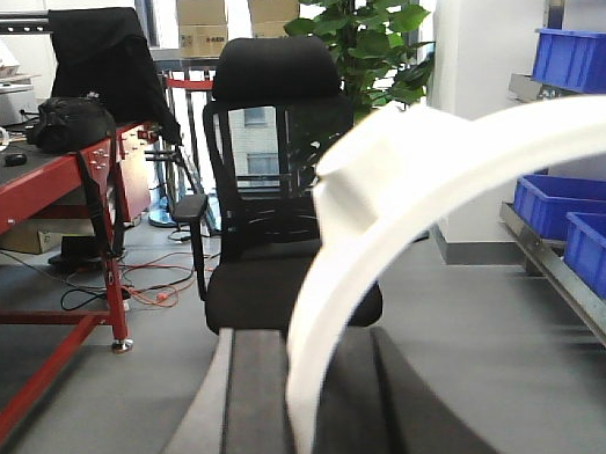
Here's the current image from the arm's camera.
[request] Work out how much farther the surface at column 593, row 314 lies from the camera than the white curved PVC pipe at column 330, row 304 does.
[1] 150 centimeters
[2] 272 centimeters
[3] 492 centimeters
[reply] 1
[request] what is distance between the surface at column 550, row 87 and the white curved PVC pipe at column 330, row 304
[1] 122 centimeters
[2] 75 centimeters
[3] 200 centimeters
[reply] 3
[request] I want to know how far the thicker coupling at column 382, row 170 is from the camera.
[1] 18 centimeters
[2] 2 centimeters
[3] 9 centimeters
[4] 4 centimeters
[reply] 3
[request] what depth is the surface at column 231, row 376 at
[1] 9 centimeters
[2] 15 centimeters
[reply] 1
[request] Measure the straight-line distance from the surface at column 489, row 339 to the thicker coupling at column 382, row 170.
[1] 210 centimeters
[2] 307 centimeters
[3] 99 centimeters
[4] 144 centimeters
[reply] 1
